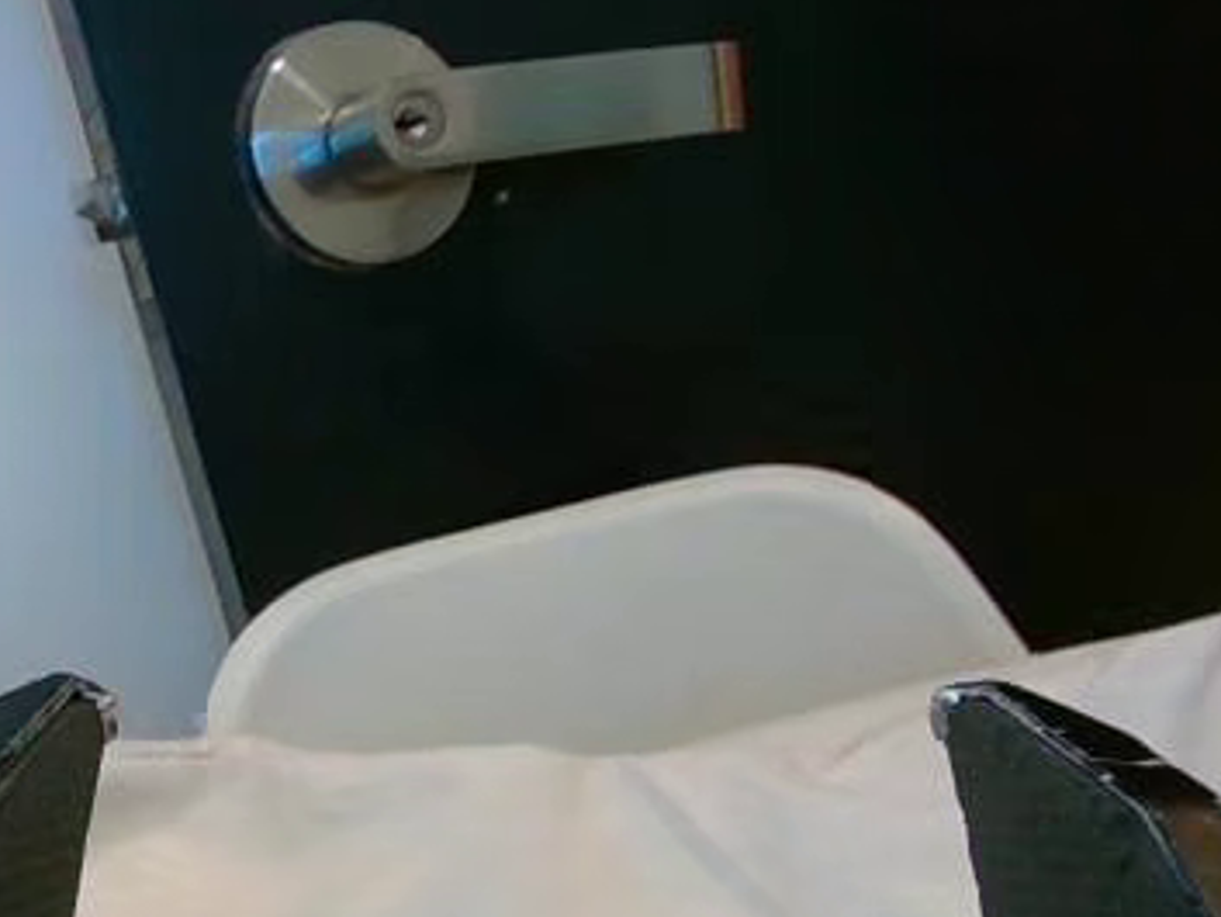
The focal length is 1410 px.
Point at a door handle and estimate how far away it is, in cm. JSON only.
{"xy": [371, 133], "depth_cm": 39.2}
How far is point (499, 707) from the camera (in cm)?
39.5
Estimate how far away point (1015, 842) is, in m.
0.100
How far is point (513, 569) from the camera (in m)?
0.412
